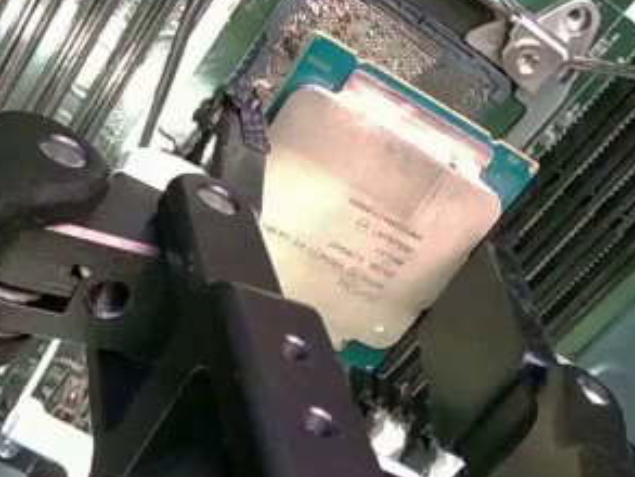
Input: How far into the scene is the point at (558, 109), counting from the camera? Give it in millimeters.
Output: 197 mm.
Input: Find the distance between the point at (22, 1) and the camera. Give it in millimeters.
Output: 179 mm.
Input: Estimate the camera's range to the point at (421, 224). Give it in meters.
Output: 0.154 m.
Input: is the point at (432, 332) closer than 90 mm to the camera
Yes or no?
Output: No.
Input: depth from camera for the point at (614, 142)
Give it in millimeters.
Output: 198 mm.
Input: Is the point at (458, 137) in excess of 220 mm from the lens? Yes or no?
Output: No.
